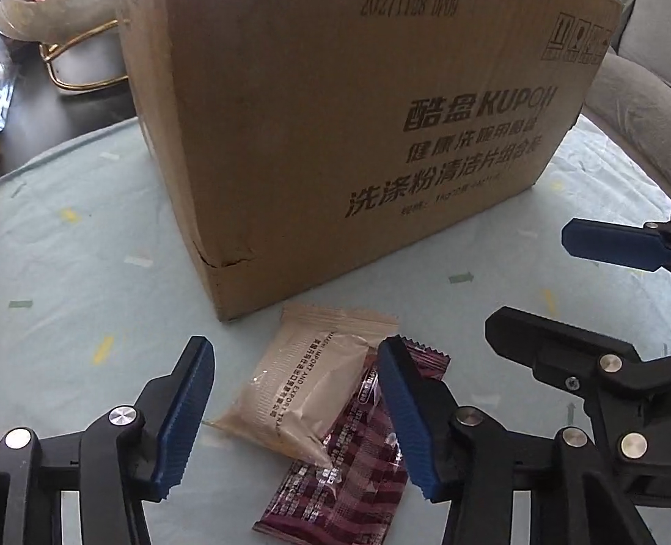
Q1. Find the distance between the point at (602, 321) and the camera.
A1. Around 183 mm.

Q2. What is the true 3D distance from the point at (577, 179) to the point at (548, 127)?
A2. Around 125 mm.

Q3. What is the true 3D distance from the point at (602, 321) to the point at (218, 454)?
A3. Around 215 mm.

